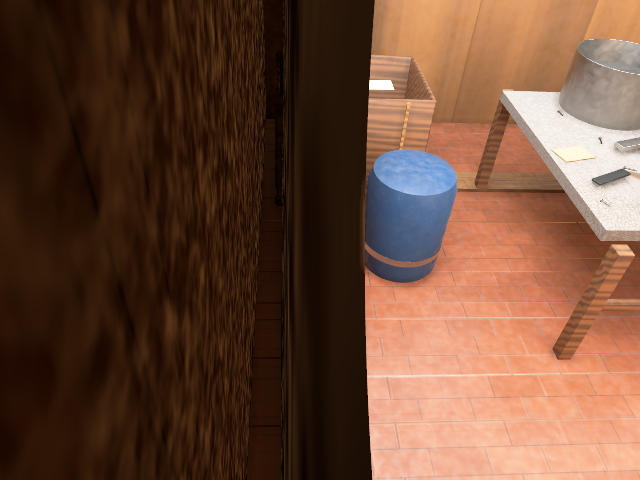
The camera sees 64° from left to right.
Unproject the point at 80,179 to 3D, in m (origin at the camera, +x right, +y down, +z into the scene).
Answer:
(-0.163, -0.041, 0.347)

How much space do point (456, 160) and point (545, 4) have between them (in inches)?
52.27

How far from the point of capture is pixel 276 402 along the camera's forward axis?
2.32 metres

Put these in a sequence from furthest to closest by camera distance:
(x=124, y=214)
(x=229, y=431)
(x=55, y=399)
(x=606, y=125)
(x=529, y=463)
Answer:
(x=606, y=125), (x=529, y=463), (x=229, y=431), (x=124, y=214), (x=55, y=399)

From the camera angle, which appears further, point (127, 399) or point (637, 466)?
point (637, 466)

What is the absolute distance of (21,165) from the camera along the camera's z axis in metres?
0.27

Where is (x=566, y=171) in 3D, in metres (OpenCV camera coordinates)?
(1.198, -0.333, 2.477)

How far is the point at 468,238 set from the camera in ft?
10.75

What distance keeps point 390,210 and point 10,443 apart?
2437 millimetres

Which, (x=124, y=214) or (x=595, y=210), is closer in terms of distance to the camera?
(x=124, y=214)

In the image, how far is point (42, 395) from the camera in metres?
0.29

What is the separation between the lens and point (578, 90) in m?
2.85

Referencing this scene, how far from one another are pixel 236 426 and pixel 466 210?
2430 mm

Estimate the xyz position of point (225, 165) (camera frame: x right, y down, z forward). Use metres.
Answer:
(-0.230, -0.181, 1.240)

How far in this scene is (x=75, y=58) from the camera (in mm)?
338

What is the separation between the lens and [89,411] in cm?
36.6

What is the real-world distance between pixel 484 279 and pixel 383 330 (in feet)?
2.48

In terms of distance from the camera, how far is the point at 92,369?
371mm

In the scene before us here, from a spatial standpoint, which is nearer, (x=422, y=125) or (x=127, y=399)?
(x=127, y=399)

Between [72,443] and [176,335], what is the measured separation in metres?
0.33

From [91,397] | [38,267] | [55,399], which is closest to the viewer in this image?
[38,267]

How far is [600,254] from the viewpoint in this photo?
322.7 cm

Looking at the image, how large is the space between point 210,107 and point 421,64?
3.50 metres
